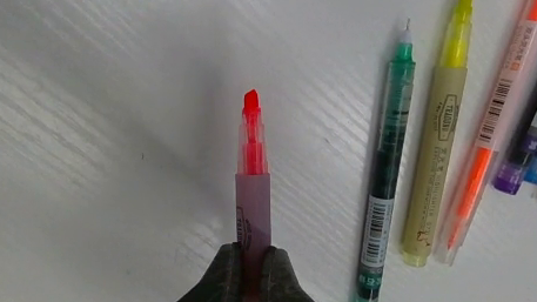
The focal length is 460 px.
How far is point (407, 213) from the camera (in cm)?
18.9
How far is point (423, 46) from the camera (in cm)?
16.6
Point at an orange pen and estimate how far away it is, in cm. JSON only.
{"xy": [503, 108], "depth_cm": 17.4}
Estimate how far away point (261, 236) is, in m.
0.142
